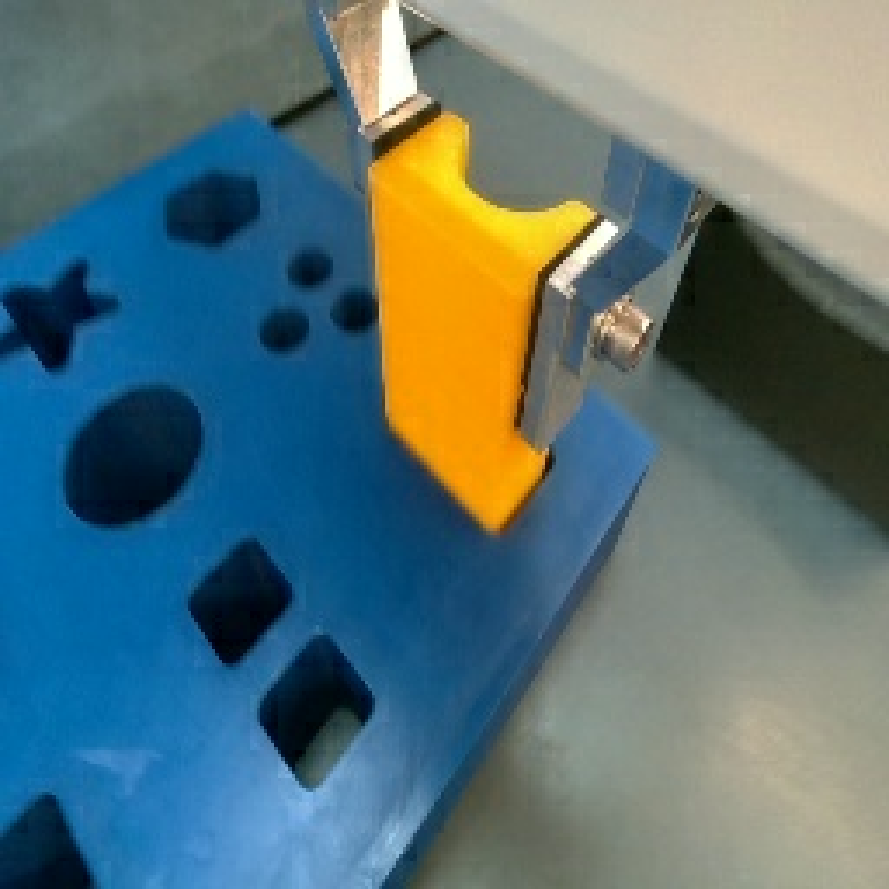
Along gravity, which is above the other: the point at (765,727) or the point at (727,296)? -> point at (727,296)
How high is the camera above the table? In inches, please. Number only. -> 7.3
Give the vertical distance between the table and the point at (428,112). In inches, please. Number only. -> 4.6
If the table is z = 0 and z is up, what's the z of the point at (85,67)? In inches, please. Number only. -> 1.7
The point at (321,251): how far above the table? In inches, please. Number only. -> 1.9
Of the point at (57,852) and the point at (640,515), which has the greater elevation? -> point at (57,852)
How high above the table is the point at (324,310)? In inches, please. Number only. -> 1.9
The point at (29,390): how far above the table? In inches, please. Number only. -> 1.9
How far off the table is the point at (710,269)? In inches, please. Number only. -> 1.7
